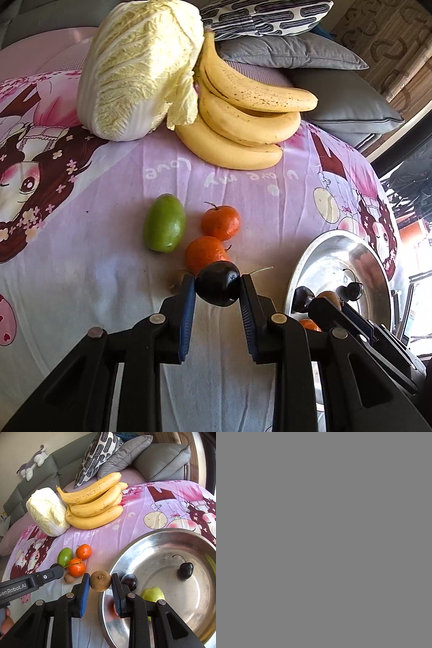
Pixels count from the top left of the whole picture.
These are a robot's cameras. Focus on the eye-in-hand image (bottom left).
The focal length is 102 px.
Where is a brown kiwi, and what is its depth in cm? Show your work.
Position in the image: (100, 581)
Opposite edges: (100, 570), (100, 592)
Apparent span = 592 - 570 = 22 px
Actual span ~ 2.5 cm
Distance = focal length * actual span / apparent span = 102 * 2.5 / 22 = 11.6 cm
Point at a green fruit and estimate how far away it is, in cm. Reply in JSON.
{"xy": [153, 594], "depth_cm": 11.2}
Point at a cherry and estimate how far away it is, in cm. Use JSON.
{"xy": [185, 568], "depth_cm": 11.7}
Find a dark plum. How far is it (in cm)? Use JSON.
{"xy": [129, 581], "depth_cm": 14.9}
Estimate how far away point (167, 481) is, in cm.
27.6
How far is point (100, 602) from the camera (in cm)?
13.9
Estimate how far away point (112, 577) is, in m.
0.111
